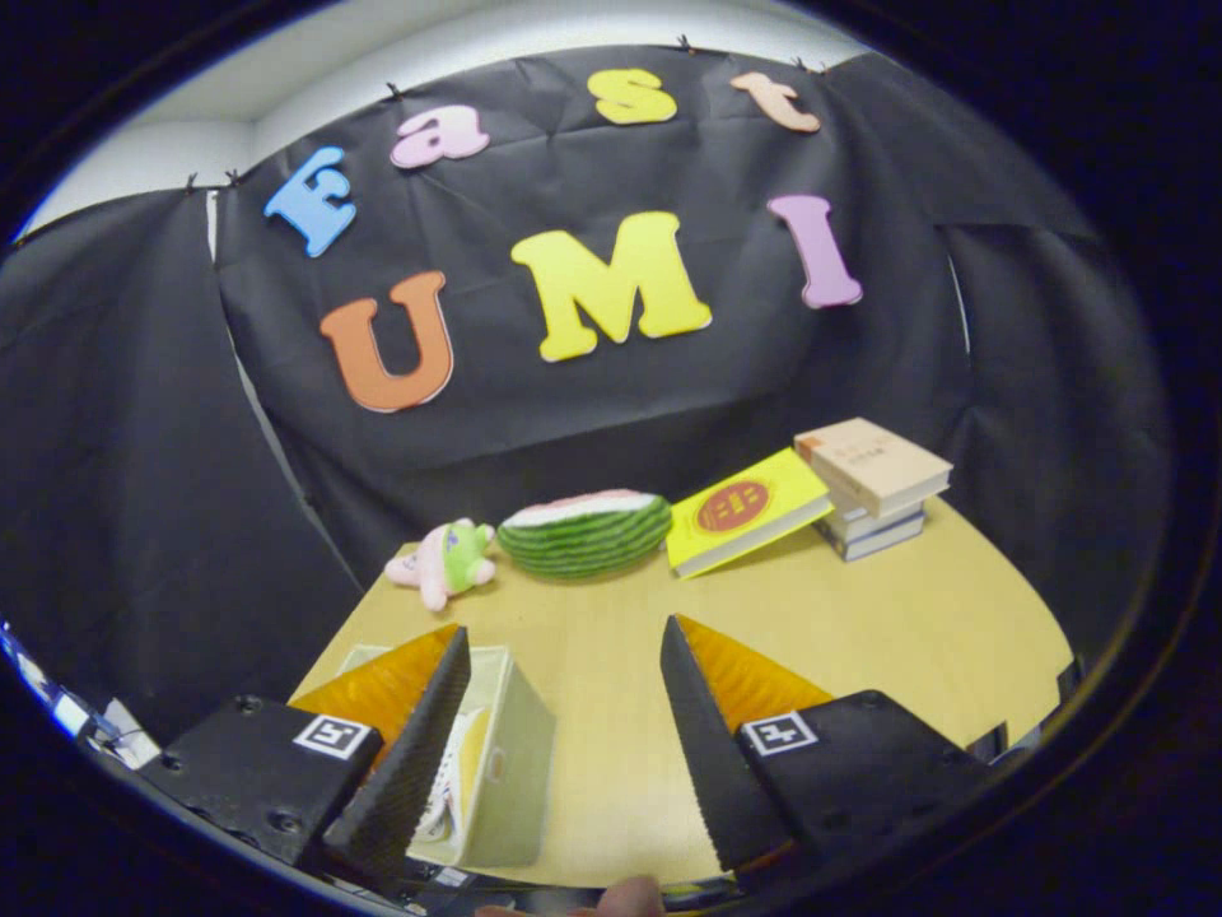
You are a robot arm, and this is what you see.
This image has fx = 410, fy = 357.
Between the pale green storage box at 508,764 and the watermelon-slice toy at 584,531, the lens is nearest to the pale green storage box.
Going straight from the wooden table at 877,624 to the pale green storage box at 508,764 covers 18.7 in.
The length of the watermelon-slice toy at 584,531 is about 11.0 in.
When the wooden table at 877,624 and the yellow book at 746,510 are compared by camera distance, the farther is the yellow book.
